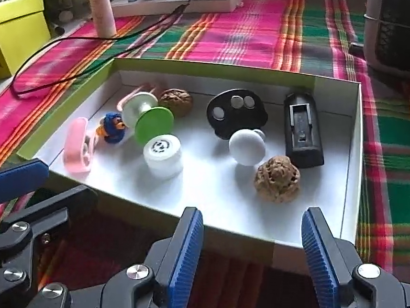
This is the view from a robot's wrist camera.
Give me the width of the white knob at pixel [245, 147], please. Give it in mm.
25 mm
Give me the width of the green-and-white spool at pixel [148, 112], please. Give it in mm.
27 mm
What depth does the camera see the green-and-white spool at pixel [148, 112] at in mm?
204 mm
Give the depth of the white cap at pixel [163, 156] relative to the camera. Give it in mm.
192 mm
